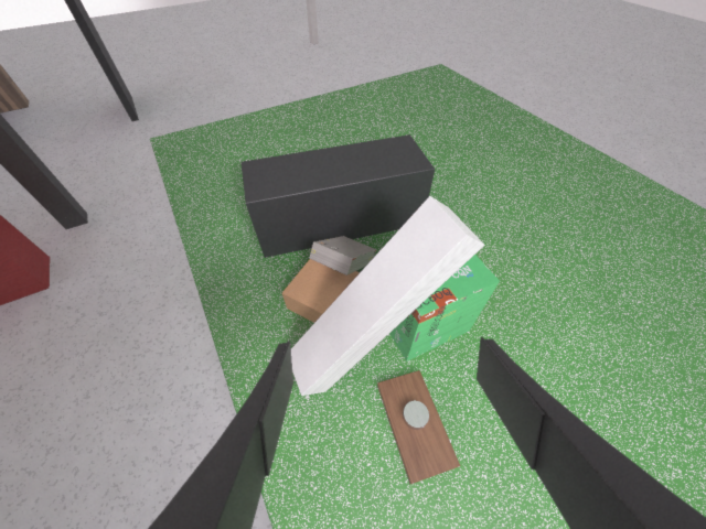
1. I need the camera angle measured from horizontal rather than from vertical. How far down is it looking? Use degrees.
52°
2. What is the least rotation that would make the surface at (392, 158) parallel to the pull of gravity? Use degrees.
90°
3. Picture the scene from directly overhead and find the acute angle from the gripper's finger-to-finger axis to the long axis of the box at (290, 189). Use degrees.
15°
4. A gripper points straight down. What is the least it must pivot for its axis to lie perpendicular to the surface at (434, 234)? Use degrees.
48°
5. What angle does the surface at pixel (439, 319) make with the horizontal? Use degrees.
90°
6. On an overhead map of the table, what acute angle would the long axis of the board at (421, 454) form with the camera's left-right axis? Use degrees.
74°
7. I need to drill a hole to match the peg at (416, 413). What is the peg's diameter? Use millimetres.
23 millimeters
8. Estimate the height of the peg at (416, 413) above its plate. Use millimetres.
10 millimeters
